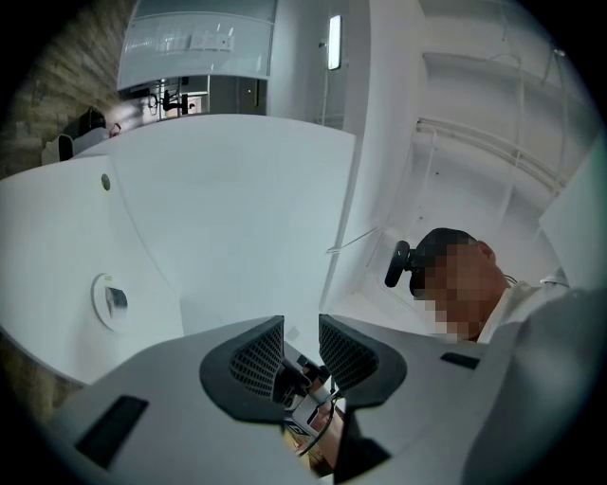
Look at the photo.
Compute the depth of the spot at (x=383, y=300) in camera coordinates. 242.2 centimeters
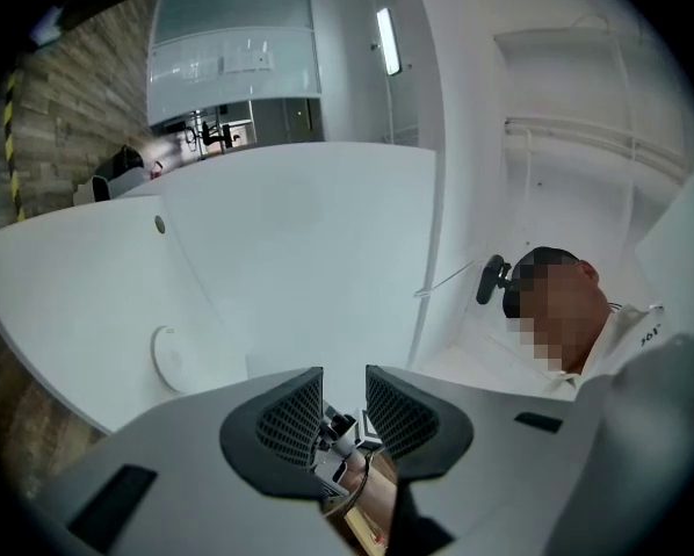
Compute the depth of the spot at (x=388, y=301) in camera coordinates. 128.1 centimeters
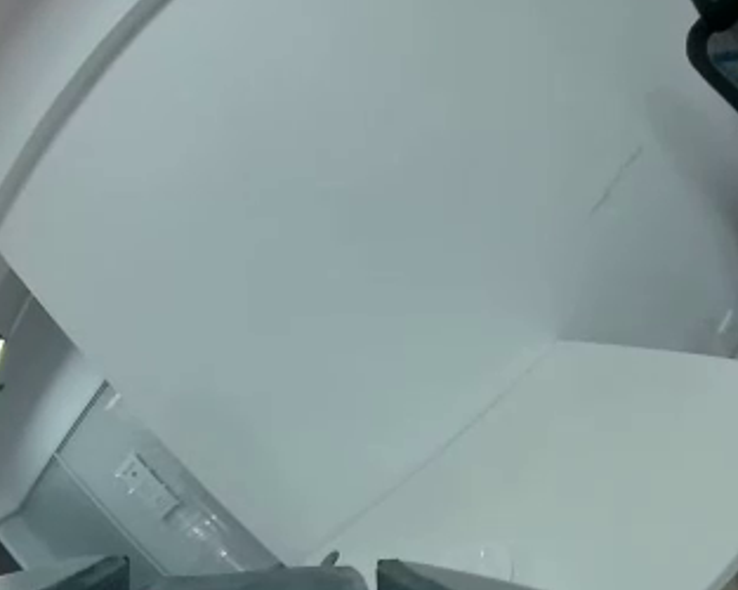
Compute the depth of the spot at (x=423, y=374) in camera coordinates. 84.4 centimeters
